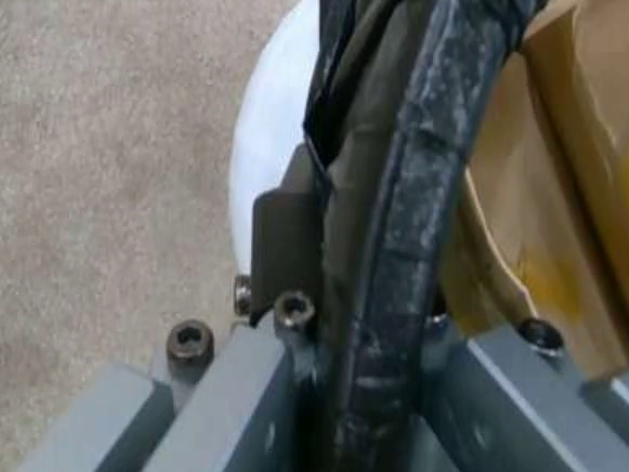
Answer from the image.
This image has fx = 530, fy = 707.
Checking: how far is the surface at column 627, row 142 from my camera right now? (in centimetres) 13.6 centimetres
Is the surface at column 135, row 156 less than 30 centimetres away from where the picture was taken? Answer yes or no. no
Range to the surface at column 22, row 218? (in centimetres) 38.3 centimetres
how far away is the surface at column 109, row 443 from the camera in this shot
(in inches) 2.8 inches
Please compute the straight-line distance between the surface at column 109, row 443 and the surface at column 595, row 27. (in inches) 4.9 inches
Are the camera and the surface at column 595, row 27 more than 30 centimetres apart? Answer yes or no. no
